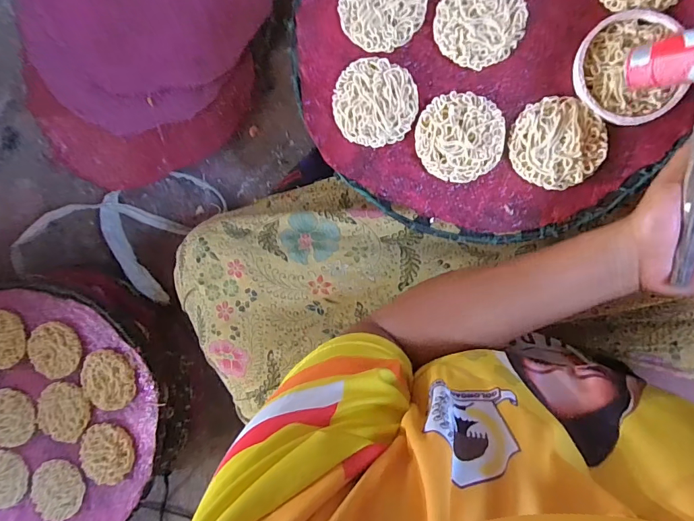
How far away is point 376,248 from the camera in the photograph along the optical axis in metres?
0.446

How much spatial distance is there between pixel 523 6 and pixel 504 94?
70 mm

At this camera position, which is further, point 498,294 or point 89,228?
point 89,228

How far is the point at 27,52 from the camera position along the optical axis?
0.645 m

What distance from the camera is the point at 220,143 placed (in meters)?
0.627

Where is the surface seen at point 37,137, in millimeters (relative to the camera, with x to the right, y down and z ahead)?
(-475, -190, 665)

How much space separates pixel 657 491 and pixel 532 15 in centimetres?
36.0

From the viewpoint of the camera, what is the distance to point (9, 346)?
576mm

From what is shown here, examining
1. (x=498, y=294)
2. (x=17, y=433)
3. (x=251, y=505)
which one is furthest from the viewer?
(x=17, y=433)

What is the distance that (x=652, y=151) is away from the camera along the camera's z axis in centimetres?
33.6

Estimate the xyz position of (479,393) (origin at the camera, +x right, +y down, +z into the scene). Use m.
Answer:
(0.086, 0.086, 0.266)

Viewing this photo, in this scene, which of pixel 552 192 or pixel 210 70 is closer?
pixel 552 192

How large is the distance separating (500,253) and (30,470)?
65.4cm

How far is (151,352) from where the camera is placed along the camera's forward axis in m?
0.594

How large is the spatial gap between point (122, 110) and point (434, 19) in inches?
18.88

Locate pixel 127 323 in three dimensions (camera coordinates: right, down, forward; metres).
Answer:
(-0.294, 0.084, 0.573)

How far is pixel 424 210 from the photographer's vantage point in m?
0.379

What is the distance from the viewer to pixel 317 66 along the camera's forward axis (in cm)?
38.7

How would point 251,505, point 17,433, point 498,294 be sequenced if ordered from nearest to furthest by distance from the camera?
point 251,505 < point 498,294 < point 17,433

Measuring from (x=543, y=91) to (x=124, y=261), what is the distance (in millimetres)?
575

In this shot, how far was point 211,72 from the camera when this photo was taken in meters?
0.610

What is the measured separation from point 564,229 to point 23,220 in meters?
0.801

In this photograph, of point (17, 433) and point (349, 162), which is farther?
point (17, 433)
